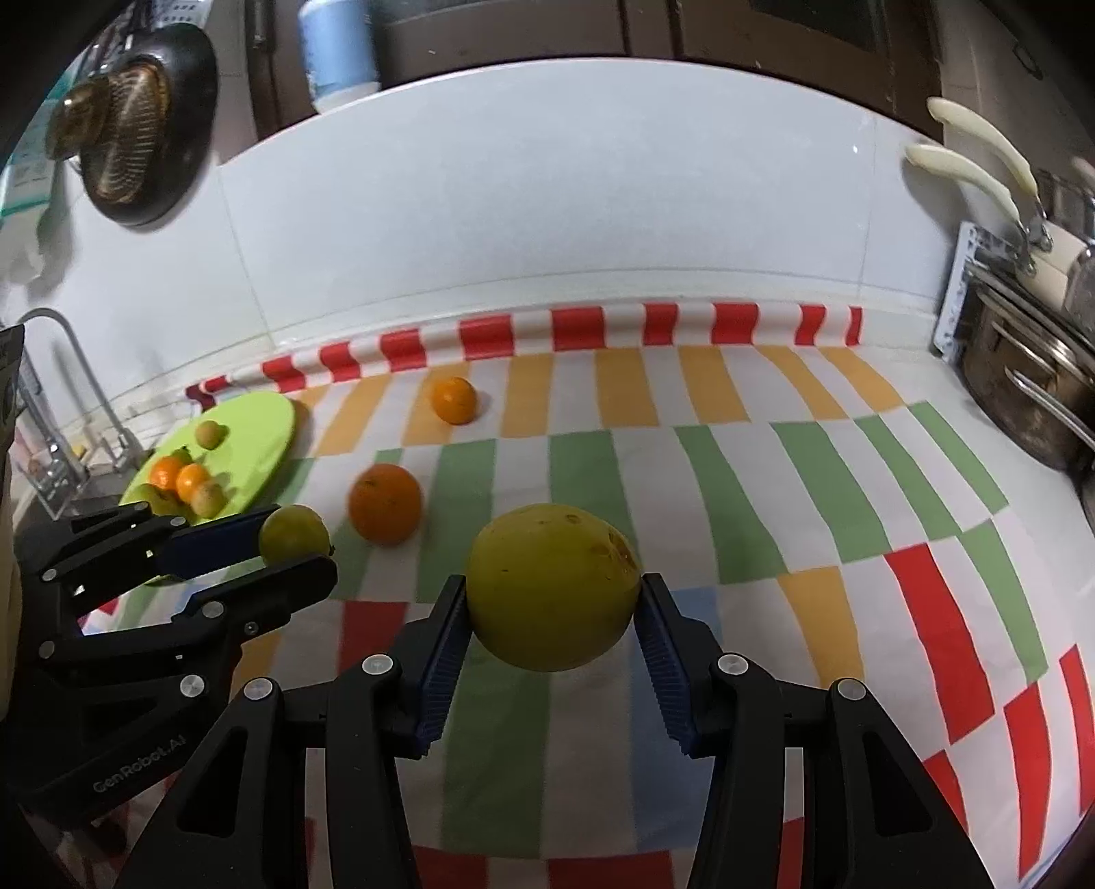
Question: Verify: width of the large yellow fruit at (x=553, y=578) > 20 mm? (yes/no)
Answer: yes

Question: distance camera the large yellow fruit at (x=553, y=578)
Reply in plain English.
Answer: Looking through the camera, the large yellow fruit at (x=553, y=578) is about 99 mm away.

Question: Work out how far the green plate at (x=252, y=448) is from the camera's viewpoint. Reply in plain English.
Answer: The green plate at (x=252, y=448) sits 282 mm from the camera.

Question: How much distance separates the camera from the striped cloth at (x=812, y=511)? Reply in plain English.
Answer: From where the picture was taken, the striped cloth at (x=812, y=511) is about 198 mm away.

